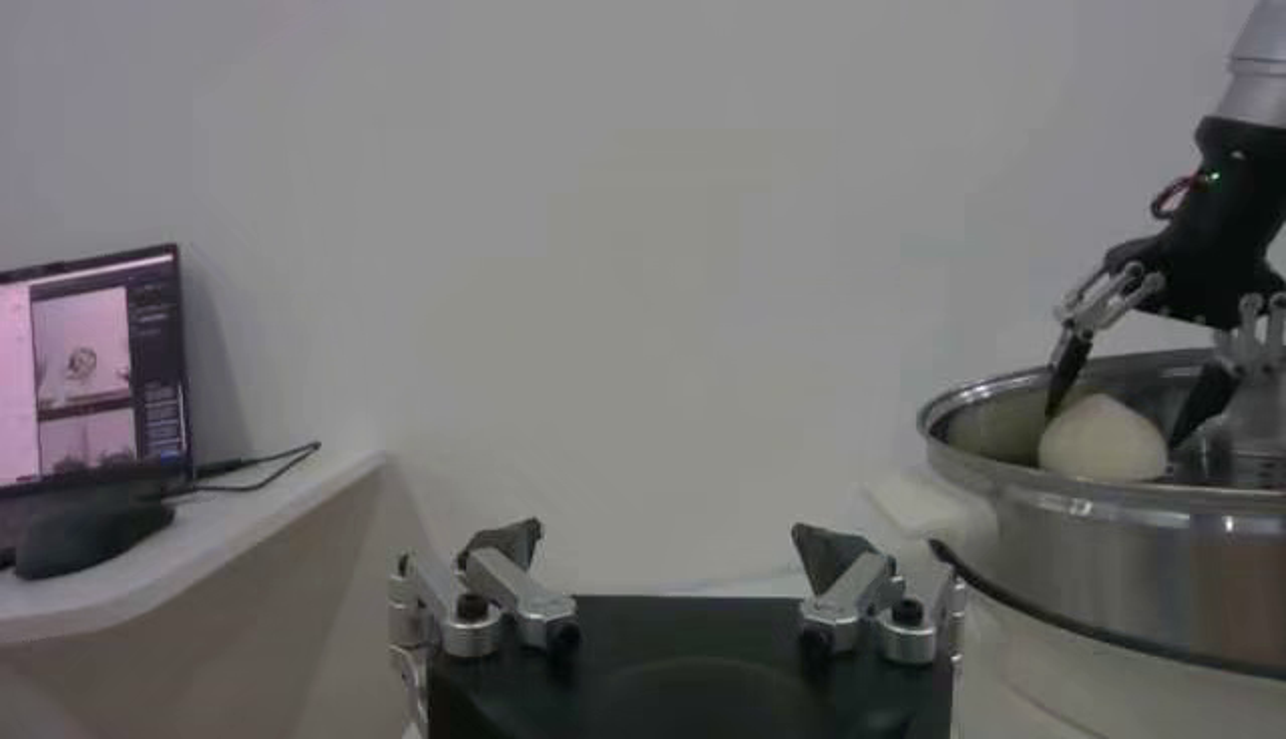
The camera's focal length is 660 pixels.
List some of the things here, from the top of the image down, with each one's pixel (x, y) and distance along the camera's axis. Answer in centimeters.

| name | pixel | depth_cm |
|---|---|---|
| black laptop | [93, 376] | 69.4 |
| white steamed bun | [1098, 436] | 43.4 |
| black computer mouse | [75, 539] | 45.2 |
| stainless steel pot | [1188, 565] | 25.0 |

